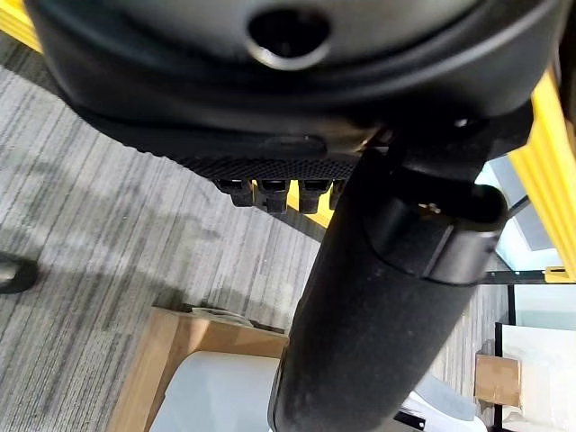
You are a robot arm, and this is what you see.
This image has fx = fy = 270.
What distance is pixel (16, 326) from the camera at?
(1) 43 centimeters (2) 63 centimeters
(1) 43 centimeters

What distance is pixel (152, 262) from the camera at?
(1) 93 centimeters (2) 152 centimeters (3) 57 centimeters
(3) 57 centimeters

What distance is pixel (500, 33) from the camera at?
(1) 4 centimeters (2) 7 centimeters
(1) 4 centimeters

